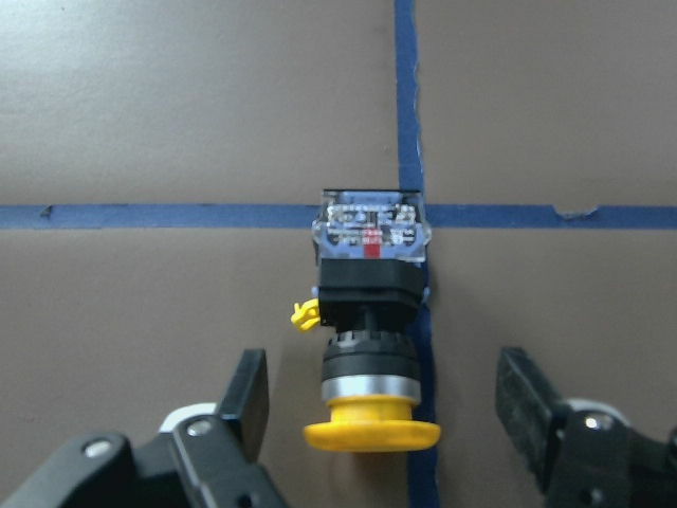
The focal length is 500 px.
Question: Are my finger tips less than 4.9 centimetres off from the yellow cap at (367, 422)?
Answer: Yes.

